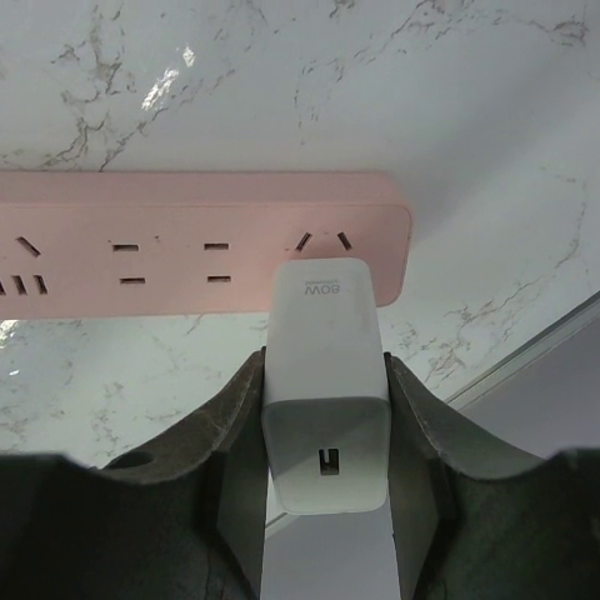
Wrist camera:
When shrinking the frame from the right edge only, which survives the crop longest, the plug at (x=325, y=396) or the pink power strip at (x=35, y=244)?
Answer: the pink power strip
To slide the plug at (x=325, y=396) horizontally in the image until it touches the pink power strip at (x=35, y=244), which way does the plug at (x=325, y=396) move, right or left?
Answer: left
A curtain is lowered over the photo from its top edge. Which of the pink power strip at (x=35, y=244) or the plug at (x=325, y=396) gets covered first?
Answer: the pink power strip
